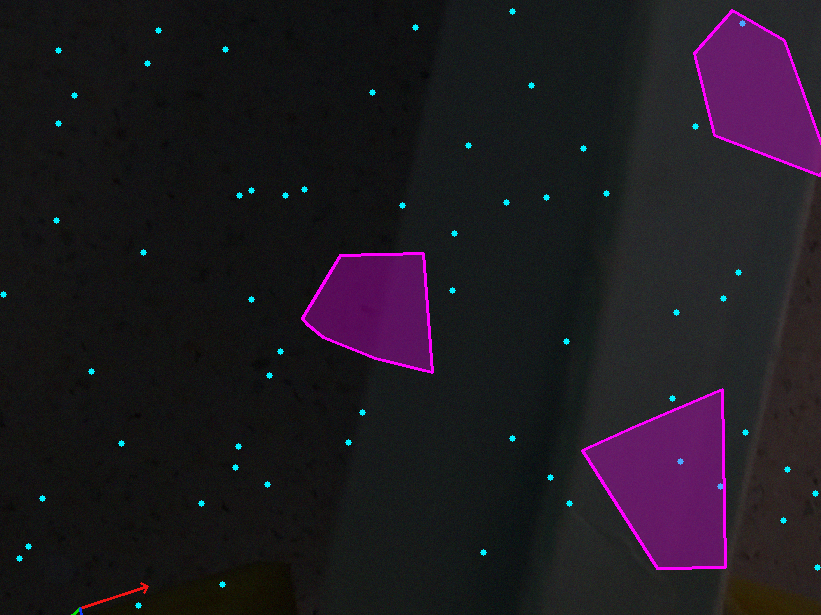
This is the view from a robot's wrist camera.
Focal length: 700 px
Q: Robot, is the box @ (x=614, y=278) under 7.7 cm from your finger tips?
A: yes
